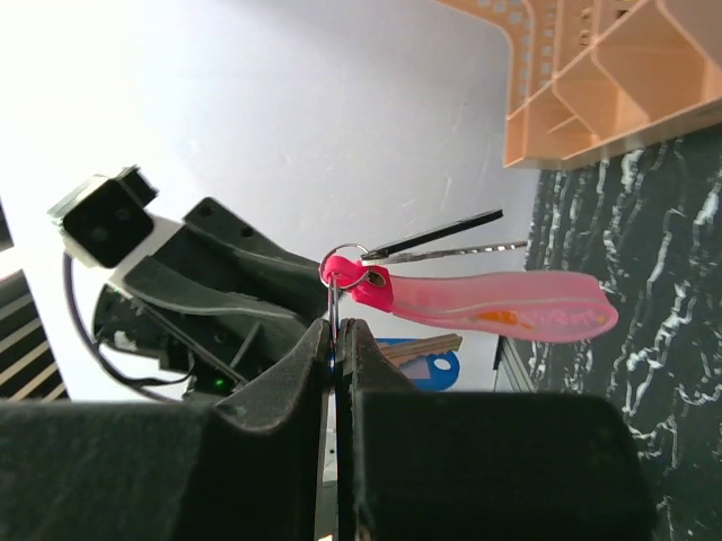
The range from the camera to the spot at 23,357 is 148.9 centimetres.
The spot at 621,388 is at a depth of 44.4 centimetres.
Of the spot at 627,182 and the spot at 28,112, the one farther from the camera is the spot at 28,112.
